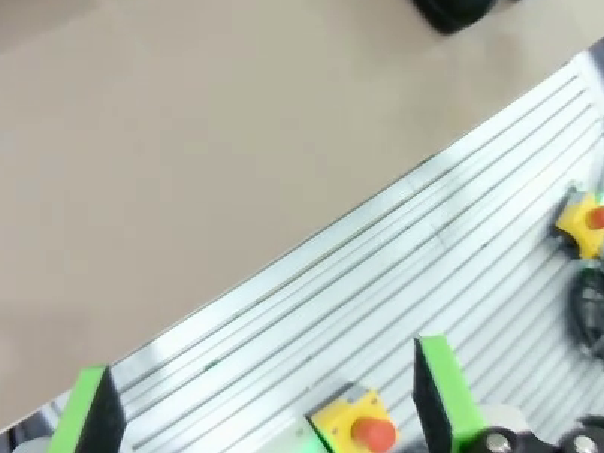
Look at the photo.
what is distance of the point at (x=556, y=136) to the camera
85.3 cm
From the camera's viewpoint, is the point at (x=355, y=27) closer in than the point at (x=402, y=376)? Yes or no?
yes
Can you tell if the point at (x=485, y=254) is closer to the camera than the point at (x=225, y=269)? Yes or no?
no
